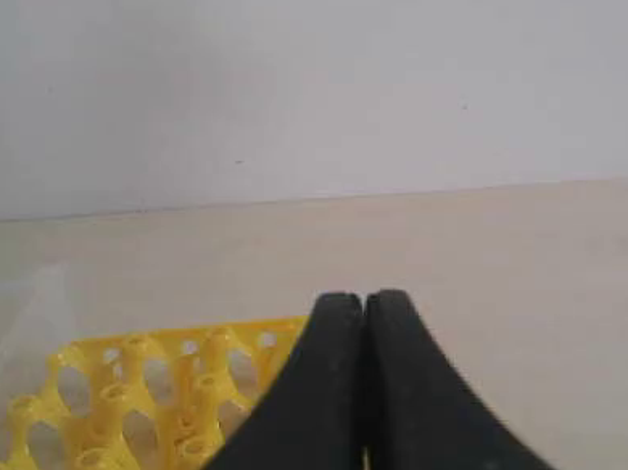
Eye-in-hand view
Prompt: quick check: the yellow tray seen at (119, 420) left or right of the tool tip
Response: left

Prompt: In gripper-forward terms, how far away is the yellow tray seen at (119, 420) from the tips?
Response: 20.9 centimetres

